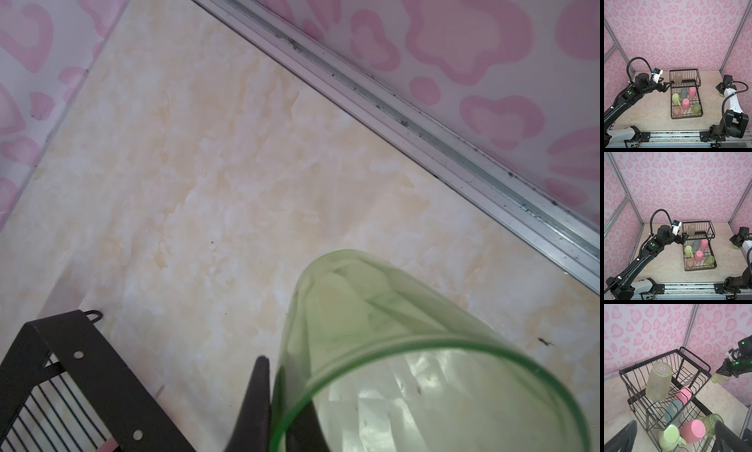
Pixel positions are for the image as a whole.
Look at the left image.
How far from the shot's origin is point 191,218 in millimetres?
274

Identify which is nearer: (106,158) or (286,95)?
(286,95)

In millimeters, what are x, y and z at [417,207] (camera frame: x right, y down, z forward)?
(101, -15, 232)

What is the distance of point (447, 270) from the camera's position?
8.89 inches

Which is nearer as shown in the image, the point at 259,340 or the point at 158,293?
the point at 259,340

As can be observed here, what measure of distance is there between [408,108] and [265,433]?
306mm

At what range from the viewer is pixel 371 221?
239 millimetres

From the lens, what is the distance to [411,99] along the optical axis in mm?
285

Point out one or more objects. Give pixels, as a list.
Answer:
- clear green glass [424,352]

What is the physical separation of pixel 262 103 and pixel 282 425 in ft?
0.864

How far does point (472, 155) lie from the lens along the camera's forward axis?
27.2cm

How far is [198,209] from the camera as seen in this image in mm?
273

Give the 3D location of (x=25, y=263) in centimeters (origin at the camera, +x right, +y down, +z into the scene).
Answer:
(-39.2, 5.0, 32.0)

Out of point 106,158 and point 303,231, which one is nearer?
point 303,231

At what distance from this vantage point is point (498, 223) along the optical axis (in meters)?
0.221

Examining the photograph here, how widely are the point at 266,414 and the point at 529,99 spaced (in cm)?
25.5

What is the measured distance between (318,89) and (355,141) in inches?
2.46

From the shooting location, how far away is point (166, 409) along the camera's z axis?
268mm
